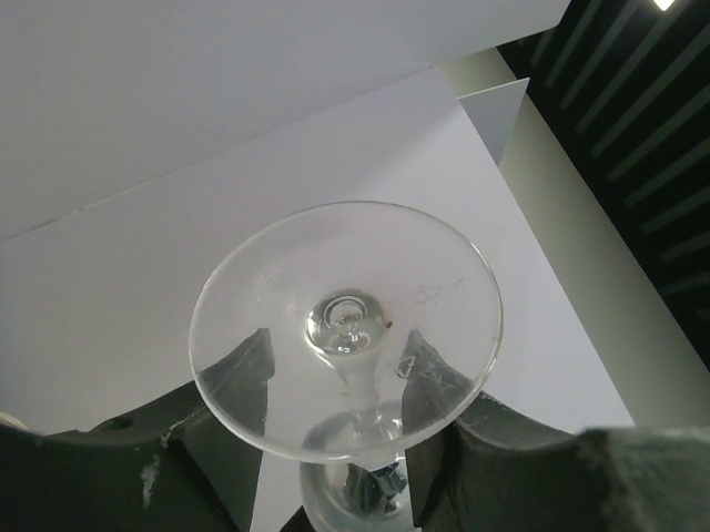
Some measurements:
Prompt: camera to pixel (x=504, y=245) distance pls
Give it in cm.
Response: Roughly 75 centimeters.

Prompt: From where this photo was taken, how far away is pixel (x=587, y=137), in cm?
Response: Roughly 215 centimeters.

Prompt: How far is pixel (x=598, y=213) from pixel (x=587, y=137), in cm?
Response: Roughly 39 centimeters.

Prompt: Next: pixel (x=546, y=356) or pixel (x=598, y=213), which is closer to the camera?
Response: Pixel (x=546, y=356).

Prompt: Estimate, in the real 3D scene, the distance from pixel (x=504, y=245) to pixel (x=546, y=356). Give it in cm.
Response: Roughly 20 centimeters.

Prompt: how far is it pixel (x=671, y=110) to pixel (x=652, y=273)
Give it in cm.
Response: Roughly 82 centimeters.

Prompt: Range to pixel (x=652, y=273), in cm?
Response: Roughly 214 centimeters.

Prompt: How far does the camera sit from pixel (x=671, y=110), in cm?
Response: Roughly 168 centimeters.

